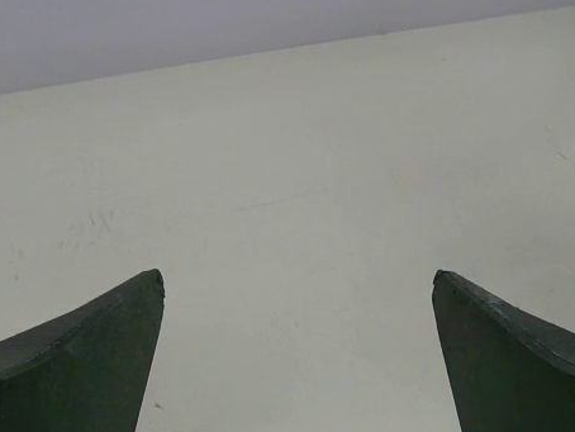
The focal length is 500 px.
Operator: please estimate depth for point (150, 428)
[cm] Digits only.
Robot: 38.8
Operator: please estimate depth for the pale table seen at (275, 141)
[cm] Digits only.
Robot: 58.3
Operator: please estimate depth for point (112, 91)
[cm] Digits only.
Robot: 62.5
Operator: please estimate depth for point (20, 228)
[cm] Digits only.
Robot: 49.8
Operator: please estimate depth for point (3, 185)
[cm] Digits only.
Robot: 53.0
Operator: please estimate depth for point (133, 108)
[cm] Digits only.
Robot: 60.9
